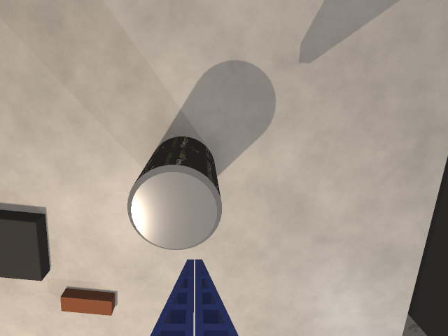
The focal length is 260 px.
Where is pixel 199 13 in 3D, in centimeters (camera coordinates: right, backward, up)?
(-2.4, -25.6, 15.0)

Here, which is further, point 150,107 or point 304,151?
point 304,151

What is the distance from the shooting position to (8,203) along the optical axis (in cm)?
29.9

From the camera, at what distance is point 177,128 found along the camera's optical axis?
0.948 feet

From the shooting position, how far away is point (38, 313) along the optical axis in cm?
35.5

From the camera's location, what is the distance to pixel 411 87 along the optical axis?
0.298 m

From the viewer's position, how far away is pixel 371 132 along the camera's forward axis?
311 mm

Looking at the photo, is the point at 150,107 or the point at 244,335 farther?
the point at 244,335

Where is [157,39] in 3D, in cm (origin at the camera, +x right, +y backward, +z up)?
(-6.7, -25.9, 12.9)

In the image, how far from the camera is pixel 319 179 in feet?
1.063

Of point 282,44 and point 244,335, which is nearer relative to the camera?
point 282,44

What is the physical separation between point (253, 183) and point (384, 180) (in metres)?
0.154

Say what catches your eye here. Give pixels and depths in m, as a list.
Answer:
- box (3, 243): 0.292 m
- can (176, 196): 0.196 m
- block (87, 301): 0.336 m

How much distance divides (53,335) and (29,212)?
0.204 metres

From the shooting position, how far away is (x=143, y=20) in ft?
0.828

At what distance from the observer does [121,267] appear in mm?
341

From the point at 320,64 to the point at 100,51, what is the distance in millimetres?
224

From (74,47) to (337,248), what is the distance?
38.7 centimetres
